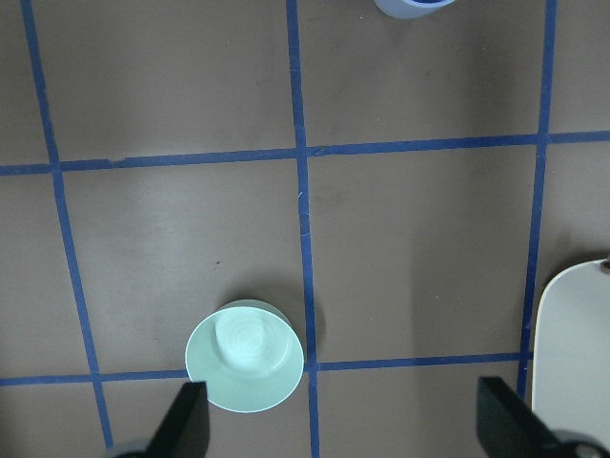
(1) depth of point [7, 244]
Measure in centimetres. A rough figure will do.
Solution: 45
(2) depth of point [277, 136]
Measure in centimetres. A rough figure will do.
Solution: 42
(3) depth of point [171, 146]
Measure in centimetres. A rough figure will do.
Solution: 42
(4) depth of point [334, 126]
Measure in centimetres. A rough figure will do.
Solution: 42
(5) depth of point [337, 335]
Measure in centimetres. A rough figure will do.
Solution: 48
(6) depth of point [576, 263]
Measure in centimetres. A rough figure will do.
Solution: 46
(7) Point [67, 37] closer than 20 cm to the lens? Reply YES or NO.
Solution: NO
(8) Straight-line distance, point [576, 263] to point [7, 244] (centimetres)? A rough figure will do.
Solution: 58
